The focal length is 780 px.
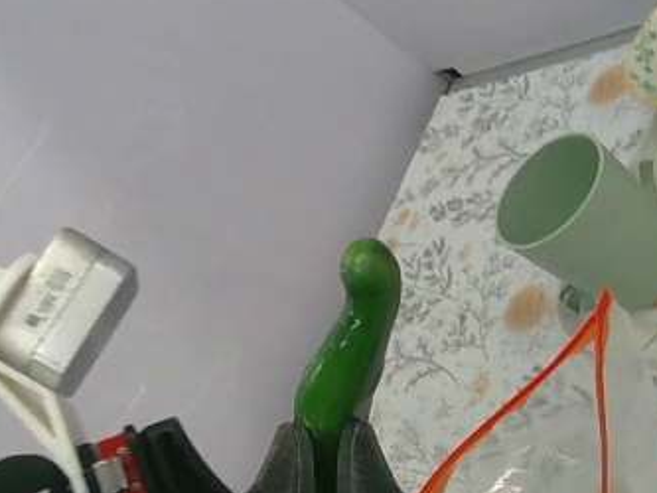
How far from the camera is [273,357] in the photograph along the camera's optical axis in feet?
2.596

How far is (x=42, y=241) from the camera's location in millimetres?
683

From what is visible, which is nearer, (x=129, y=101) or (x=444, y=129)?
(x=129, y=101)

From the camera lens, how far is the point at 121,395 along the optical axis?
0.712 m

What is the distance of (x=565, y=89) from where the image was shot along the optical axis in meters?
0.687

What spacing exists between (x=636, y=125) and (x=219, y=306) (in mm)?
408

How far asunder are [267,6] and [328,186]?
0.186 m

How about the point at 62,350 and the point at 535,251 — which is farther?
the point at 535,251

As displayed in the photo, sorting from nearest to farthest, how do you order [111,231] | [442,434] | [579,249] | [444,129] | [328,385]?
[328,385], [579,249], [442,434], [111,231], [444,129]

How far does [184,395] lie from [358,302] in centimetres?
63.6

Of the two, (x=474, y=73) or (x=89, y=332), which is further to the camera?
(x=474, y=73)

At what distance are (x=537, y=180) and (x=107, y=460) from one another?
358 millimetres

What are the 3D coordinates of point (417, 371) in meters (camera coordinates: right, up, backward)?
(0.075, -0.105, -0.644)

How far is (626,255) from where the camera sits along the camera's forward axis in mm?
450

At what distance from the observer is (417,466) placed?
584 mm

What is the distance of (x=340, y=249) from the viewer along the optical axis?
834mm

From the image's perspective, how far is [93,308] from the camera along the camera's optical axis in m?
0.217

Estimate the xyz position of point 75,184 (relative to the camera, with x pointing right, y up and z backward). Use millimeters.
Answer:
(-223, 54, -700)

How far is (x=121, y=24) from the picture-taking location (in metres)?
0.726

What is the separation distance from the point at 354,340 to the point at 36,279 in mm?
116

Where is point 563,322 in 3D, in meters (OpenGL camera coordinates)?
(0.164, -0.053, -0.536)

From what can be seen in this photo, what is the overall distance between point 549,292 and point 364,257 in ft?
1.515

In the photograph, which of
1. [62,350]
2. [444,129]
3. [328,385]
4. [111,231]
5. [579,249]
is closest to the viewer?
[328,385]
